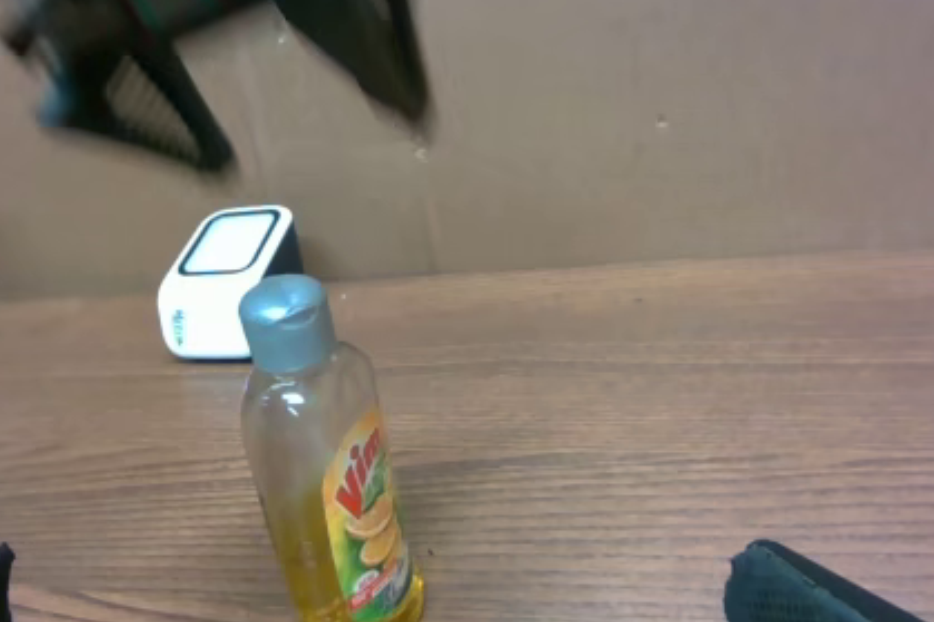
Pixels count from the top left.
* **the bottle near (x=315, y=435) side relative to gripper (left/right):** Left
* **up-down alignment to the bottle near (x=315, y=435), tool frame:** Down: 7.4 centimetres
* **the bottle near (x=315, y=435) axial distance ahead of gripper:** 14.1 centimetres
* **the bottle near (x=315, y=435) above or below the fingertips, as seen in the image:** Above
